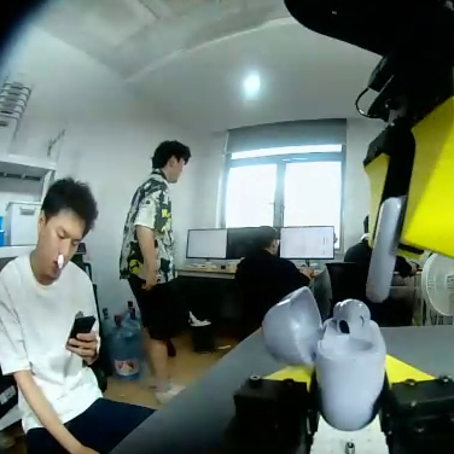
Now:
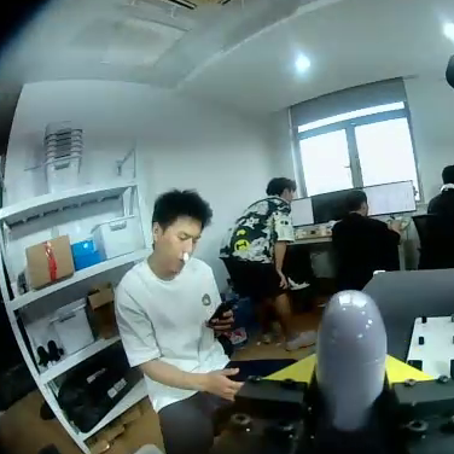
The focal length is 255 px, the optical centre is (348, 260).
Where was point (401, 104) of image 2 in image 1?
[339, 147]
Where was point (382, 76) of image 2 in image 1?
[326, 115]
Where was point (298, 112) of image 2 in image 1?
[236, 138]
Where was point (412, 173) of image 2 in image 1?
[335, 219]
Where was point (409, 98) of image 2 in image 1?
[348, 142]
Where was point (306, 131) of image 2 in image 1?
[238, 159]
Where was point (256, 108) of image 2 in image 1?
[197, 123]
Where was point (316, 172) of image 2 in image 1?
[240, 204]
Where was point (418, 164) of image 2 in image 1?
[343, 211]
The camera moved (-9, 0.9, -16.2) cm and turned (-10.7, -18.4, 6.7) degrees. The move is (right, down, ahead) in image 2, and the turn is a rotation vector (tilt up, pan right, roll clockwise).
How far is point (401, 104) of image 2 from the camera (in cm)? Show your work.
In image 1: (339, 147)
Lens distortion: too large to triangulate
Depth by eye ≈ 271.2 cm
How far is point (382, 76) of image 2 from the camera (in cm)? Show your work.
In image 1: (326, 115)
Lens distortion: too large to triangulate
Depth by eye ≈ 247.5 cm
